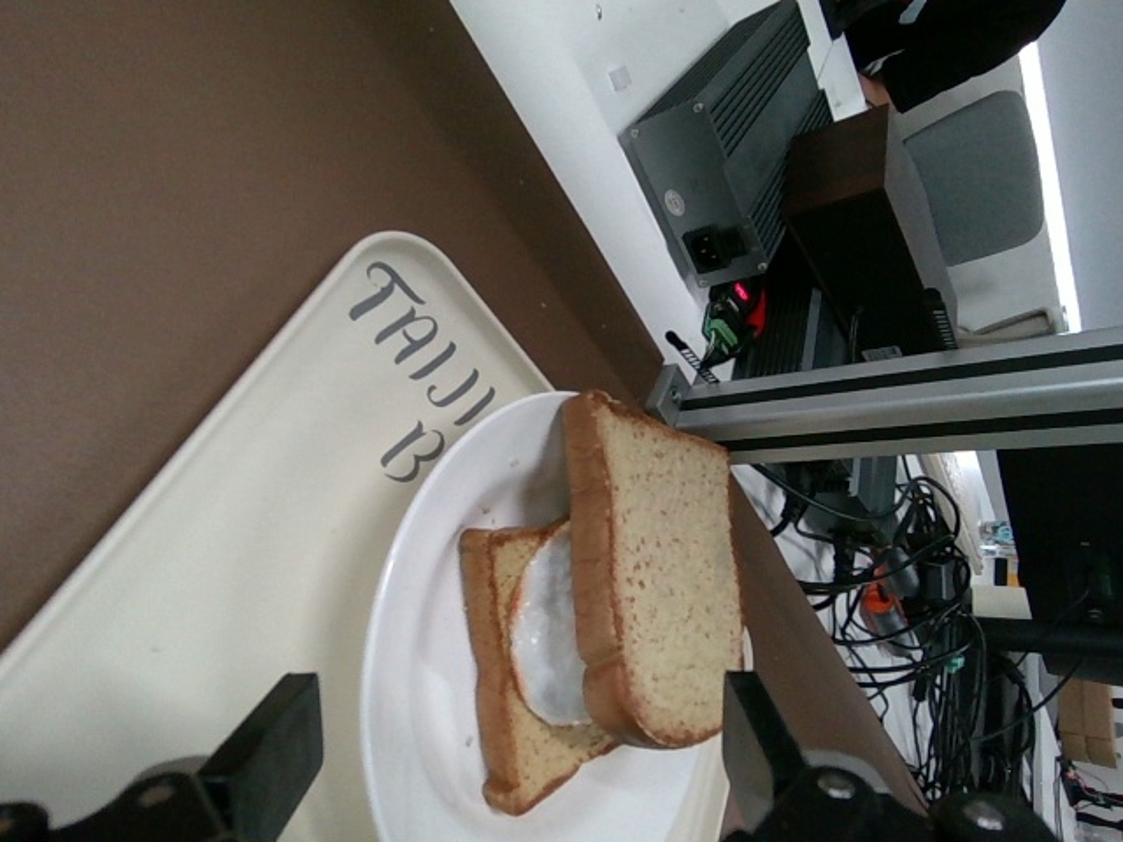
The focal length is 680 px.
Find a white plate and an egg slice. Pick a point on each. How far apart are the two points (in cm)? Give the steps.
White plate: at (500, 478), depth ≈ 28.8 cm
Egg slice: at (548, 662), depth ≈ 27.9 cm
Difference in the image plane ≈ 7.8 cm
Depth difference = 28.8 − 27.9 = 0.9 cm
Distance = √(difference in the image plane² + depth difference²) = √(7.8² + 0.9²) = 7.9 cm
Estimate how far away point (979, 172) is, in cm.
170.1
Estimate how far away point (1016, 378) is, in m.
0.310
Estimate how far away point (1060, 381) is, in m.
0.297
